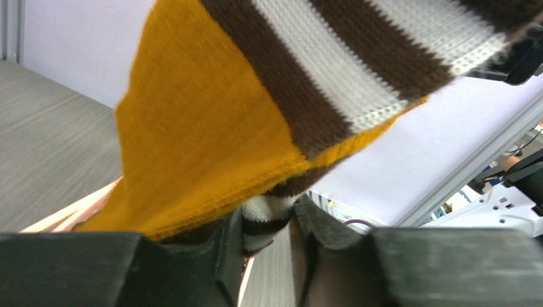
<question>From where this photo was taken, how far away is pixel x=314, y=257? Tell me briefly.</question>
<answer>The depth is 4.5 cm.</answer>
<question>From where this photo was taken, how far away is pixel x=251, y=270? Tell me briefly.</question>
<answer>The depth is 46.2 cm.</answer>
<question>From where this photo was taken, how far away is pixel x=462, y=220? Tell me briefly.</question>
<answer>The depth is 37.9 cm.</answer>
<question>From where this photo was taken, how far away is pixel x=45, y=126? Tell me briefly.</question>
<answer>The depth is 47.9 cm.</answer>
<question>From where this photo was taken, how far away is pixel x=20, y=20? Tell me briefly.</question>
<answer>The depth is 55.0 cm.</answer>
